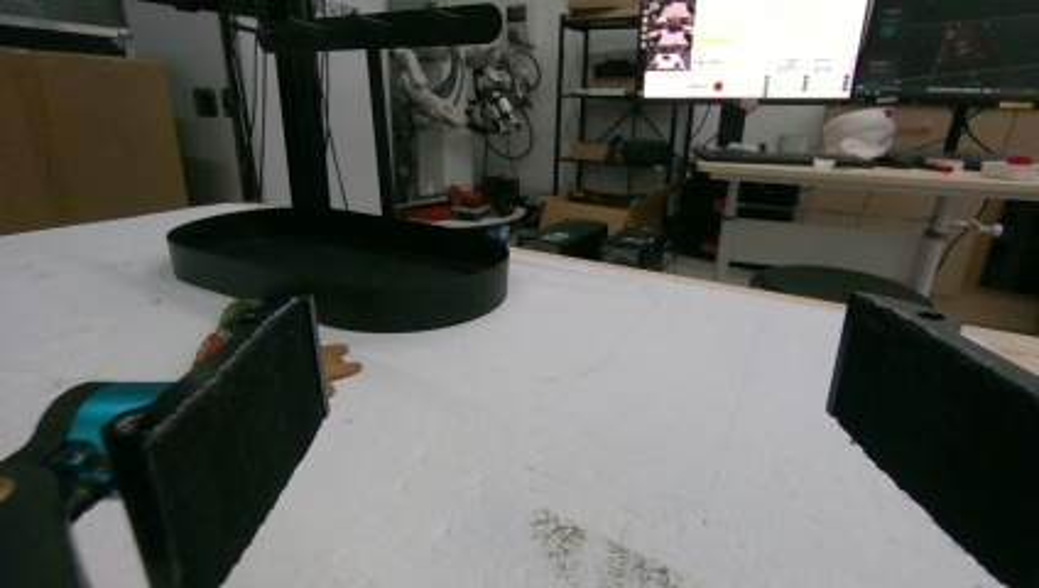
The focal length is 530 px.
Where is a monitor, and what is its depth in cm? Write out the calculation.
Pixel: (731, 50)
Opposite edges: (640, 51), (856, 51)
Size in the image = 856 - 640 = 216 px
Physical size ≈ 60.1 cm
Depth = focal length * physical size / size in the image = 530 * 60.1 / 216 = 147.5 cm
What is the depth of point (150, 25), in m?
2.623
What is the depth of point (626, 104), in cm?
339.6
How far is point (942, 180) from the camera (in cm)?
125.6
